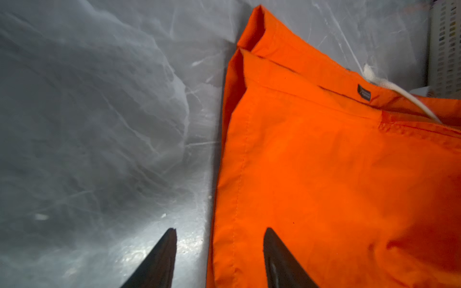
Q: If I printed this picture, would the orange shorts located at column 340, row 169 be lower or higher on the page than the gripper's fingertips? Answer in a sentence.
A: The orange shorts located at column 340, row 169 is higher in the picture.
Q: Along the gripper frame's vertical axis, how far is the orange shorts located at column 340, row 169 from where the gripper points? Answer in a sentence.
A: The gripper should go 2.4 centimeters down.
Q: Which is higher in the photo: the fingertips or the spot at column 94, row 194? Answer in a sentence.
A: In the photo, the spot at column 94, row 194 appears higher than the fingertips.
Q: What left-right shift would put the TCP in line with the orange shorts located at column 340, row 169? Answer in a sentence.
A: That's 14.7 centimeters right.
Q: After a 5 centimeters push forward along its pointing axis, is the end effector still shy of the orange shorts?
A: yes
